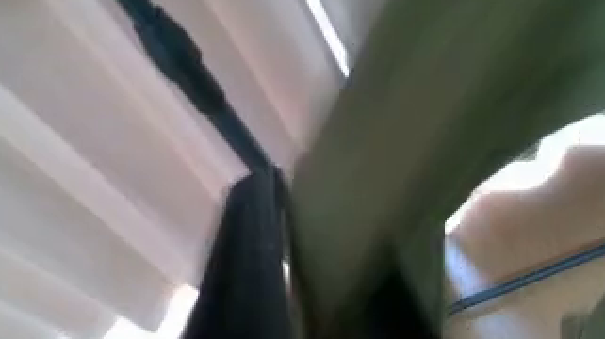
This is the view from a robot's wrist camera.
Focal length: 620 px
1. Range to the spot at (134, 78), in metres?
0.736 m
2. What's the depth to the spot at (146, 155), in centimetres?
84.7 cm
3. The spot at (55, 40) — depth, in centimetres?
67.9 cm
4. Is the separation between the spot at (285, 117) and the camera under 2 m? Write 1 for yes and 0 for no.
1
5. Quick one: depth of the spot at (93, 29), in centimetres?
67.3 cm
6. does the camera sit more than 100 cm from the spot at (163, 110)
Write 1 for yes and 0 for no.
0
